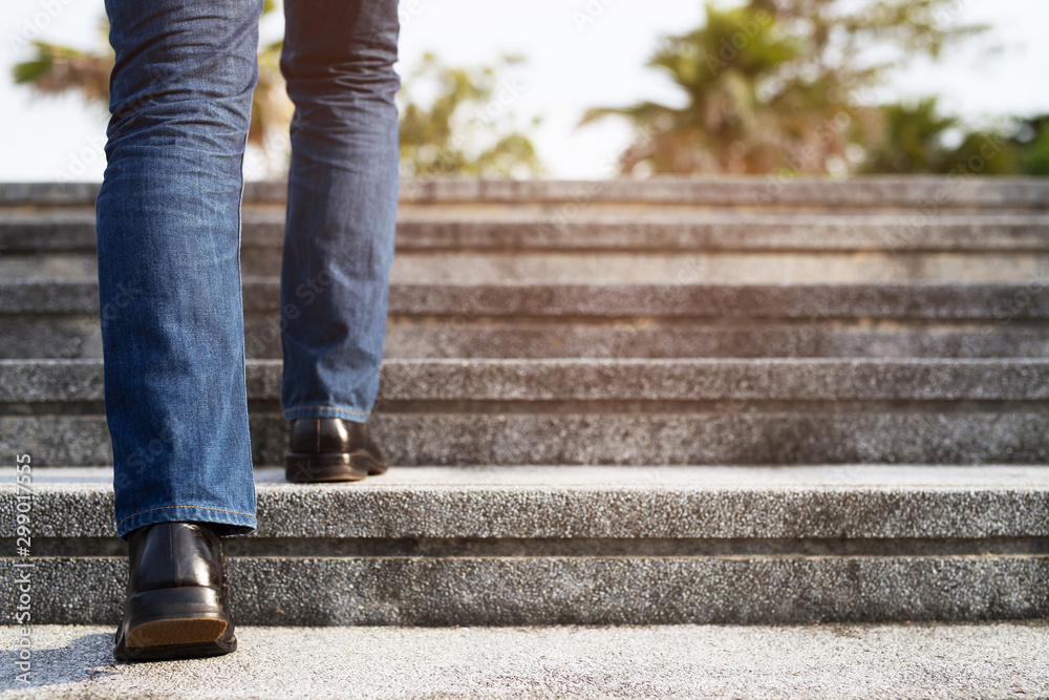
**open gripper how much for the black leather shoe seen at column 175, row 595?**
102 millimeters

**Camera distance of the black leather shoe seen at column 175, row 595?**
640 millimeters

**Need depth of the jeans cuff seen at column 189, row 516 from the camera.**
656 millimeters

**I'd like to know the distance between the jeans cuff seen at column 189, row 516 and the black leather shoe seen at column 175, row 595.**
58 millimeters

